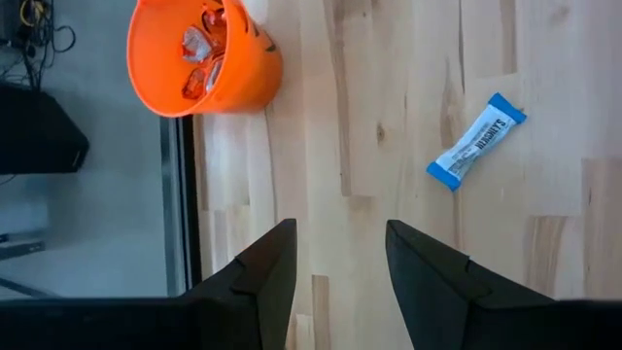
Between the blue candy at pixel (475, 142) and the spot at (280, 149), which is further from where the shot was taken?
spot at (280, 149)
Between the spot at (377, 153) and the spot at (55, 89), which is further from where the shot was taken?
spot at (55, 89)
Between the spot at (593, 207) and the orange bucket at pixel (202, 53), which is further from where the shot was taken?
orange bucket at pixel (202, 53)
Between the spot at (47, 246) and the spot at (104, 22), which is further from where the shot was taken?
spot at (47, 246)
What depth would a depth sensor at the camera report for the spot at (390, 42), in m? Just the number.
0.331
